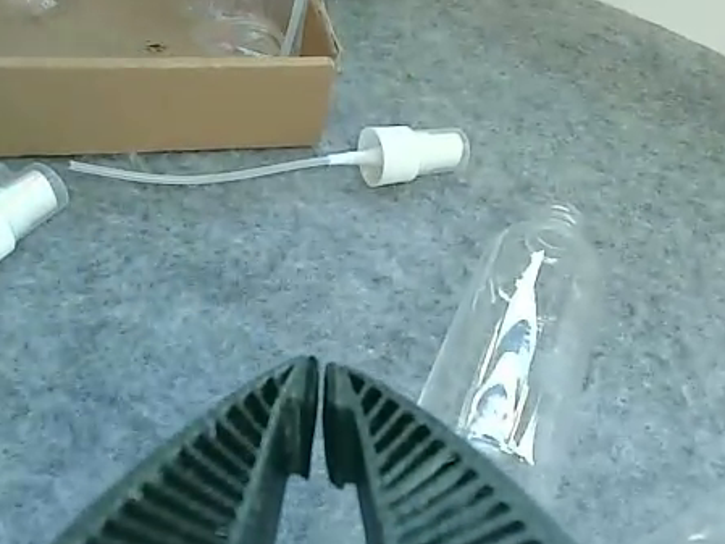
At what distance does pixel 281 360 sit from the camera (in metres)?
0.228

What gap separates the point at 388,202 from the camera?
0.922 ft

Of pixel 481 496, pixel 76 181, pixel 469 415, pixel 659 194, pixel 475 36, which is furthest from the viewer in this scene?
pixel 475 36

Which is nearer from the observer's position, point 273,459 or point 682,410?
point 273,459

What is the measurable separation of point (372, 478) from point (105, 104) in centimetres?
19.2

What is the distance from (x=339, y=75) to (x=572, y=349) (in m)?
0.163

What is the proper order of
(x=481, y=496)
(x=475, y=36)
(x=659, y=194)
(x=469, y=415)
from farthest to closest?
1. (x=475, y=36)
2. (x=659, y=194)
3. (x=469, y=415)
4. (x=481, y=496)

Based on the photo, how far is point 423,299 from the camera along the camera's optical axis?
0.831 feet

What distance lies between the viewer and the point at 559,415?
233 millimetres

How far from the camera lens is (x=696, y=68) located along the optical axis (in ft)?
1.267

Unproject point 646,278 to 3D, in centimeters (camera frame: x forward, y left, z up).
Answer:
(27.9, -10.9, -0.2)

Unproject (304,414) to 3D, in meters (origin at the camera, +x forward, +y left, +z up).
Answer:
(0.118, 0.009, -0.023)

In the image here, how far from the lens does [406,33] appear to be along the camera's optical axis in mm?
361

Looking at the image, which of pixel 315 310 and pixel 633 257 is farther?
pixel 633 257

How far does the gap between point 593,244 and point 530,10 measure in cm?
17.4

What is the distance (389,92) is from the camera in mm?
327

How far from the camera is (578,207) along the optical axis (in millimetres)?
300

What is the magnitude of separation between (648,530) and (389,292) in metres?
0.107

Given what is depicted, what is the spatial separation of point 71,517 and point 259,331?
0.242ft

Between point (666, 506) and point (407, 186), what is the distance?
0.474 ft

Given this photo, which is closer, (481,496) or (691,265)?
(481,496)

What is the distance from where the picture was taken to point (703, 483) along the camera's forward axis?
0.227m

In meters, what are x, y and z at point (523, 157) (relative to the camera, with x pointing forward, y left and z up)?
(0.314, -0.070, 0.050)
